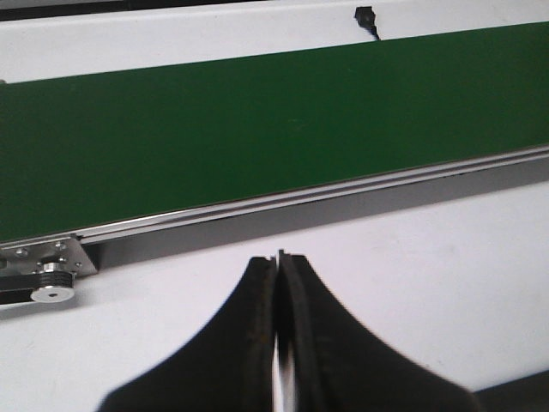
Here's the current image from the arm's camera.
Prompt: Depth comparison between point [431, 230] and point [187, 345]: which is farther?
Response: Point [431, 230].

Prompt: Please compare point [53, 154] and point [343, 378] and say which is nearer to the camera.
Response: Point [343, 378].

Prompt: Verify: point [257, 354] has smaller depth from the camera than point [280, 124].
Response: Yes.

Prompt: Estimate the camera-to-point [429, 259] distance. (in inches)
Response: 14.8 inches.

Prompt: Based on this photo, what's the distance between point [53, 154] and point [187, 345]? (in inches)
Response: 11.8 inches.

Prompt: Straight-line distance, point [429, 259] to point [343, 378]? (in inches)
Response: 13.4 inches.

